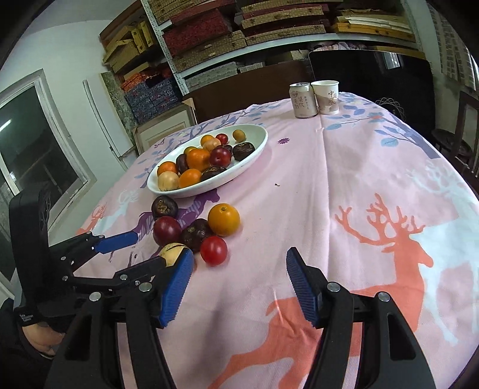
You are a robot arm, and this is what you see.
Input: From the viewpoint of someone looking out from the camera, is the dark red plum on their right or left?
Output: left
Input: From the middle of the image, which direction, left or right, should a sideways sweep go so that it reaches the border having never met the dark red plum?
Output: right
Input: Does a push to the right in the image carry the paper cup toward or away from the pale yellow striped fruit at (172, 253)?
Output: away from
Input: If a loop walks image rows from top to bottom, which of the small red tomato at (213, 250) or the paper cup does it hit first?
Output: the paper cup
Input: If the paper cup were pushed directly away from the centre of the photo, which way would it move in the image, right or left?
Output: right
